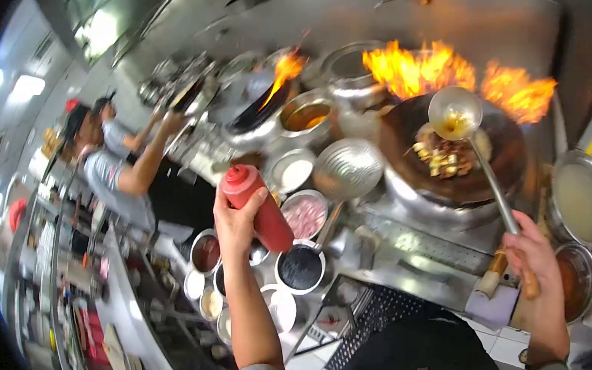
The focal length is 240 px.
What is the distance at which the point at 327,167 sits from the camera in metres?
0.85

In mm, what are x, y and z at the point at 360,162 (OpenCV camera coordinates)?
(231, -80, 817)

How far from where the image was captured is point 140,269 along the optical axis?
5.365 feet

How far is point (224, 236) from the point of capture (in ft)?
1.23

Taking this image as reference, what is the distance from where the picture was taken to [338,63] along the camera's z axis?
1.04 m

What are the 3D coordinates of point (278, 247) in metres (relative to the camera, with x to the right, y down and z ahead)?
(-0.042, 0.140, 0.518)

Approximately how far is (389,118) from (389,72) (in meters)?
0.18

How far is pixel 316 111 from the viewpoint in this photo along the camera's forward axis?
95.3cm

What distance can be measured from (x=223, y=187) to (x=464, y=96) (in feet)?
2.05

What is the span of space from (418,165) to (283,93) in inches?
31.04

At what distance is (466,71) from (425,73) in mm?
163

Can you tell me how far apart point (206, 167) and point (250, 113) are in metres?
0.37

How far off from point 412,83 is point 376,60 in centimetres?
16.0

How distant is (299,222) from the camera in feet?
2.48

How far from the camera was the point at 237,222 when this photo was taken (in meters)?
0.37

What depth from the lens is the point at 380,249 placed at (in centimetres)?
62.8

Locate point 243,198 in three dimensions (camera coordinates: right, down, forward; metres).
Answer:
(-0.089, 0.022, 0.388)

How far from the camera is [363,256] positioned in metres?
0.60
